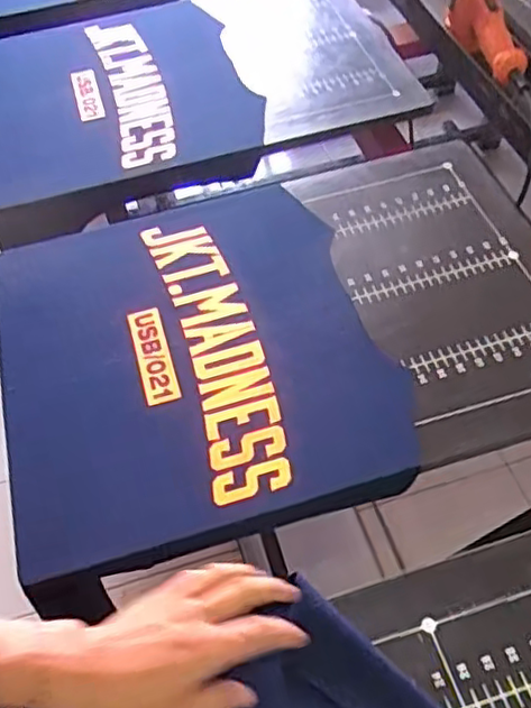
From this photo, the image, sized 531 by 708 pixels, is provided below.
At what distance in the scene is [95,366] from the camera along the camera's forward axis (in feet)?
2.397

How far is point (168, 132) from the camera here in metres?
0.958

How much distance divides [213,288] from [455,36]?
1.793ft

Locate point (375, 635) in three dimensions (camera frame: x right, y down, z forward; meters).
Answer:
(0.084, 0.216, 0.555)

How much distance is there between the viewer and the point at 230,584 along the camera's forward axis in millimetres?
523

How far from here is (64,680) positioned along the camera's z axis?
0.459 m

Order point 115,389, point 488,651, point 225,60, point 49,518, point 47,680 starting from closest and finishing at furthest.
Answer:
point 47,680 → point 488,651 → point 49,518 → point 115,389 → point 225,60

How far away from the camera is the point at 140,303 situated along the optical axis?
30.81 inches

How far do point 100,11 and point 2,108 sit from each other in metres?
0.240

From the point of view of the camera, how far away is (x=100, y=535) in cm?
62.4

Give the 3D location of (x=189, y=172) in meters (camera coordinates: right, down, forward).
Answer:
(-0.103, -0.247, 0.936)

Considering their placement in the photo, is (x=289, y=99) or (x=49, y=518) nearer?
(x=49, y=518)

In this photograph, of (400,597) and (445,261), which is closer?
(400,597)

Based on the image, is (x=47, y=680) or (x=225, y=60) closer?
(x=47, y=680)

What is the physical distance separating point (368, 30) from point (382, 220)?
40.2 centimetres

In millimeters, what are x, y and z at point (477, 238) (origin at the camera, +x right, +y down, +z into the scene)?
(240, -132, 799)

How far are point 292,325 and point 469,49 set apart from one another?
1.805 feet

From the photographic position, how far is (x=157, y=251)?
0.822 meters

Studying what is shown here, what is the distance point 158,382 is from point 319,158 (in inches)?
17.38

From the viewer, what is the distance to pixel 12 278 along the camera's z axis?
802 millimetres

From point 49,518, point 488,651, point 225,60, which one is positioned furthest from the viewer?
point 225,60

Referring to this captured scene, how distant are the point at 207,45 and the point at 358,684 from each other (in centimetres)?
90.1

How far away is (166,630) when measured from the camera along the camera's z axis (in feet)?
1.621
